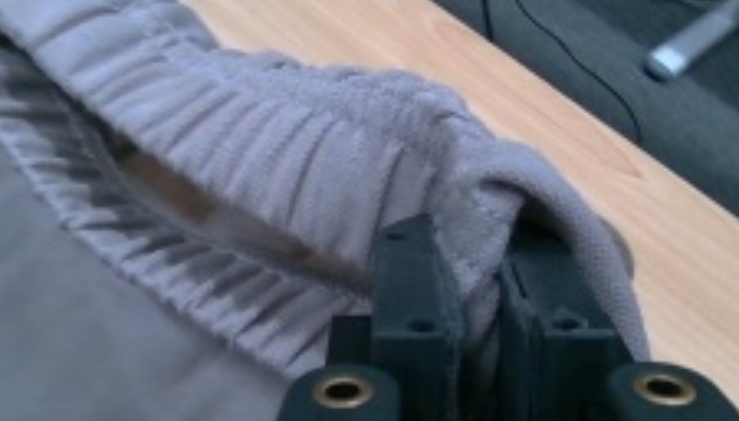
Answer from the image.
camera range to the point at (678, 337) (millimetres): 288
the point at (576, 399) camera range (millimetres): 74
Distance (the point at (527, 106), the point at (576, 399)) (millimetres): 297
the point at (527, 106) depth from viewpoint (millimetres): 356
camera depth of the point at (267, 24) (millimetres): 354
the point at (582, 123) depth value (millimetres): 357
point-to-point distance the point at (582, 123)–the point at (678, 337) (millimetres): 120
